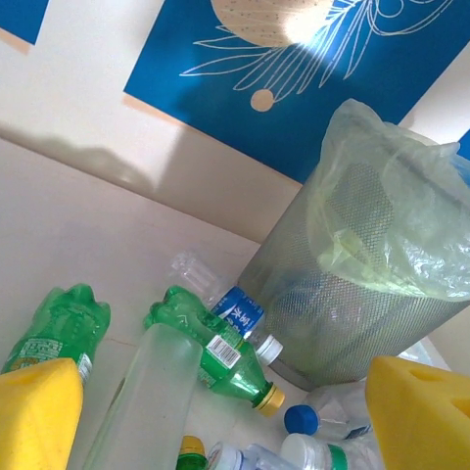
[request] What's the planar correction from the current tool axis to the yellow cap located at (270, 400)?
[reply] 4.9 cm to the right, 23.4 cm down.
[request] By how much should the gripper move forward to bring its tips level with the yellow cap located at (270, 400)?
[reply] 19.6 cm.
